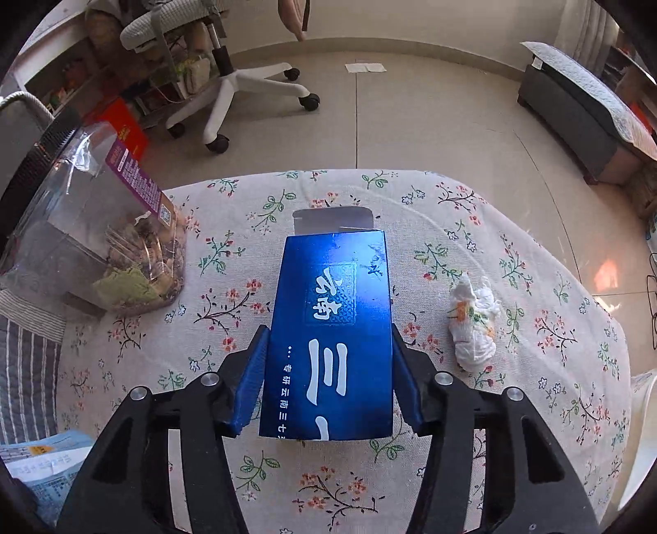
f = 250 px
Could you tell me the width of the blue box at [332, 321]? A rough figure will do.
0.05 m
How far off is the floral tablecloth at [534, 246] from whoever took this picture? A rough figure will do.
0.19 m
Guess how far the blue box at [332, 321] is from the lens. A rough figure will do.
0.11 m
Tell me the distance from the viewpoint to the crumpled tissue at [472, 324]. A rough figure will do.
0.12 m
